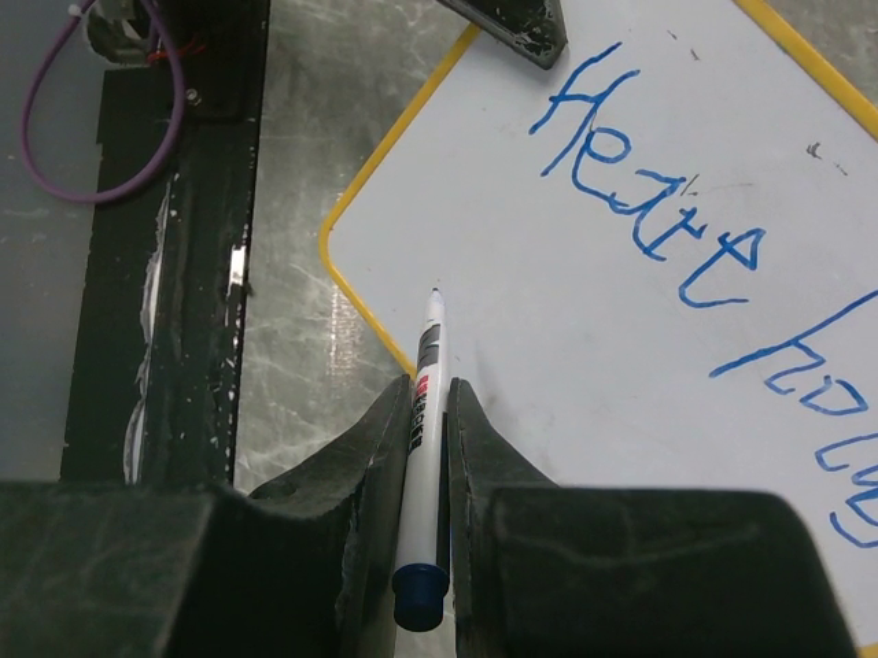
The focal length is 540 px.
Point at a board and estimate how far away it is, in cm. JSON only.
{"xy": [638, 220], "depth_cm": 22.1}
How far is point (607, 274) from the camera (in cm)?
23.2
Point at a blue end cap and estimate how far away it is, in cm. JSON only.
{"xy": [419, 583], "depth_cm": 9.1}
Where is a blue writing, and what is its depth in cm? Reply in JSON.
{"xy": [727, 247], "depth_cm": 20.8}
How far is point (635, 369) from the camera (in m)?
0.23
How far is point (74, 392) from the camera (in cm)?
37.5
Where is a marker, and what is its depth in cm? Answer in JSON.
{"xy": [421, 549], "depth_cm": 9.5}
